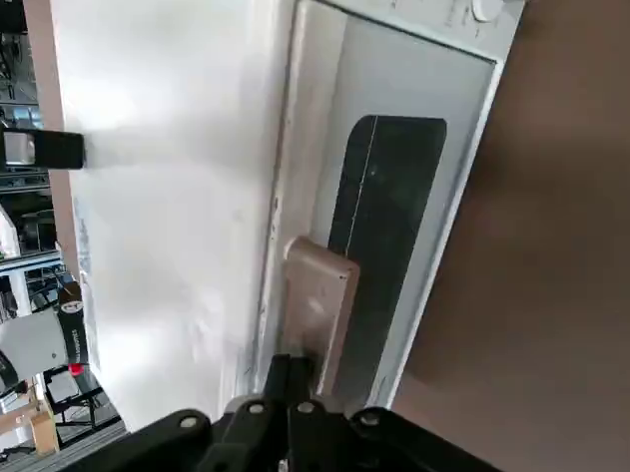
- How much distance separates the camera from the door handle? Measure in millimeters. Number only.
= 138
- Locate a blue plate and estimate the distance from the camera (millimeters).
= no blue plate in view
